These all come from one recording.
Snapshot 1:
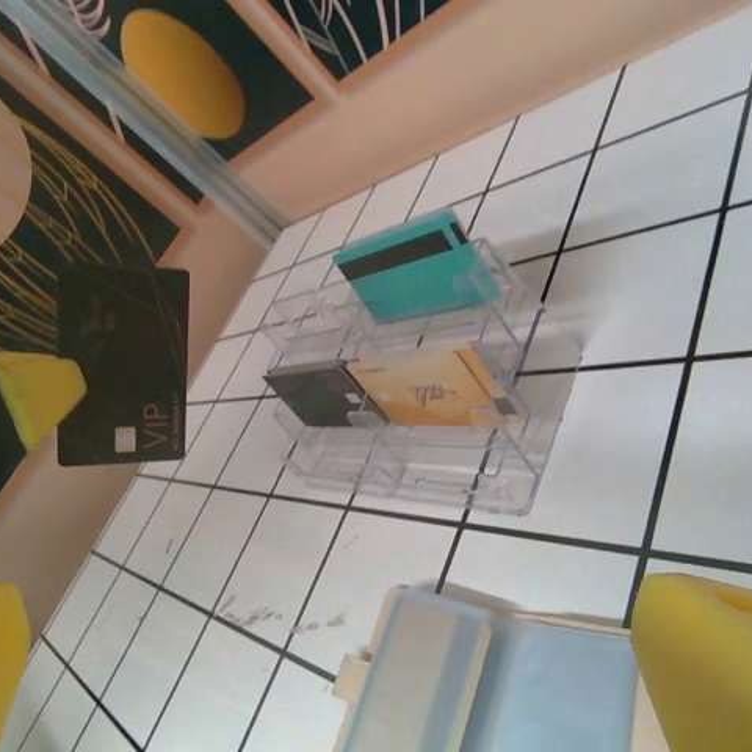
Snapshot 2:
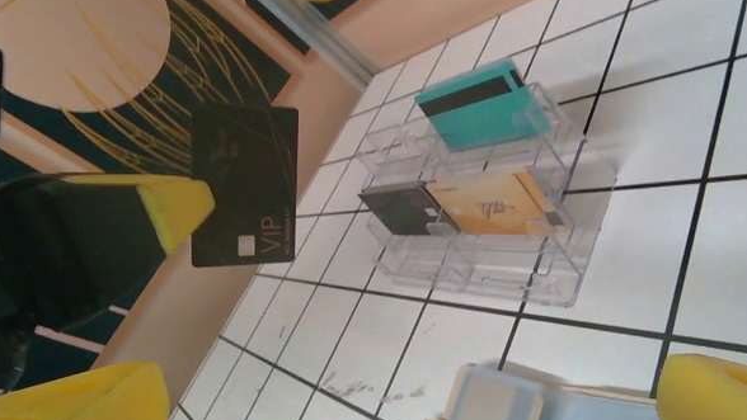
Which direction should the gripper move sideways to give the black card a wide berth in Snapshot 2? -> Right.
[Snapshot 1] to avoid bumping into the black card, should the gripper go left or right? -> Right.
